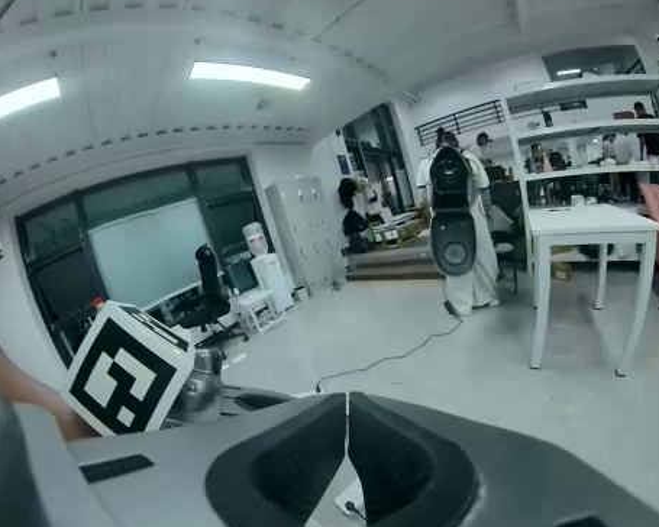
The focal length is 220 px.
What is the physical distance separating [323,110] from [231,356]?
12.911 ft

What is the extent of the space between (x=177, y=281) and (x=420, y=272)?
3383mm

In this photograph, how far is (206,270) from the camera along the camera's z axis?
2.421 metres

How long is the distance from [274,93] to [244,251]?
2391 millimetres

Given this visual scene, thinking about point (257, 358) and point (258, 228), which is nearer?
point (257, 358)

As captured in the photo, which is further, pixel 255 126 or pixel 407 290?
pixel 255 126

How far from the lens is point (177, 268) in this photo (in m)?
2.860

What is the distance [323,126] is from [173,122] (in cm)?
250.8

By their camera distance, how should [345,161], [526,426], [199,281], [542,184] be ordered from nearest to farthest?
[526,426] < [542,184] < [199,281] < [345,161]

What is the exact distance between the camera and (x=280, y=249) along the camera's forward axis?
3.661 metres

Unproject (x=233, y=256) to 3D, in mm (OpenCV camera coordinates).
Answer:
(-1549, -123, 3462)

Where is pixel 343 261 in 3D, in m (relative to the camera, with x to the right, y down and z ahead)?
(0.280, -0.045, 4.281)

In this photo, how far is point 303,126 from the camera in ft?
12.696

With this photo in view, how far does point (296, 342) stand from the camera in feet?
6.767

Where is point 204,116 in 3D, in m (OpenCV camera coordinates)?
(-1.678, -1.993, 2.524)

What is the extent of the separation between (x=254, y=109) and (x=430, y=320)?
3.501m

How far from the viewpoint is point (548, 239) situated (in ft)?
2.243

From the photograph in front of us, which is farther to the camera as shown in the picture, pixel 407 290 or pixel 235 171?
pixel 235 171

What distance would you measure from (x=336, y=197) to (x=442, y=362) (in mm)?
3964

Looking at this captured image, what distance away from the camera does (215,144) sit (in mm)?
2938

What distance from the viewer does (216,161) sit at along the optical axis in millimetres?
3341

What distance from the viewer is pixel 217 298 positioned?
2277mm

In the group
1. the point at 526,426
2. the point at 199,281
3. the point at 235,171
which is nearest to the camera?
the point at 526,426
